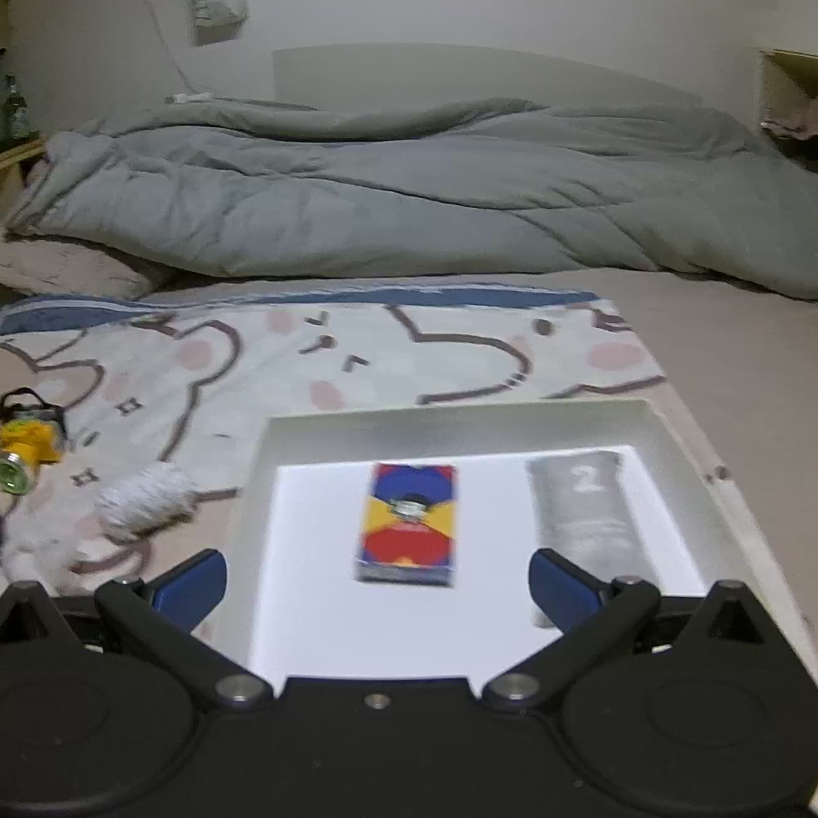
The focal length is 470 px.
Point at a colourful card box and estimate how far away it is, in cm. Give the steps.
Pixel: (409, 523)
Edge pixels: (363, 520), (454, 526)
Size in the image = sqrt((454 - 363)**2 + (526 - 520)**2) = 91 px
Physical size ~ 6.0 cm
Depth = focal length * physical size / size in the image = 470 * 6.0 / 91 = 31.0 cm
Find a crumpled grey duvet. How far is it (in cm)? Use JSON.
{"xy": [403, 189], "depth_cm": 65.9}
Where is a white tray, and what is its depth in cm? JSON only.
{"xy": [495, 632], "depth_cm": 25.9}
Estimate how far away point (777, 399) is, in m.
0.426
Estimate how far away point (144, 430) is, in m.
0.418
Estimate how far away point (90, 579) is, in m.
0.287
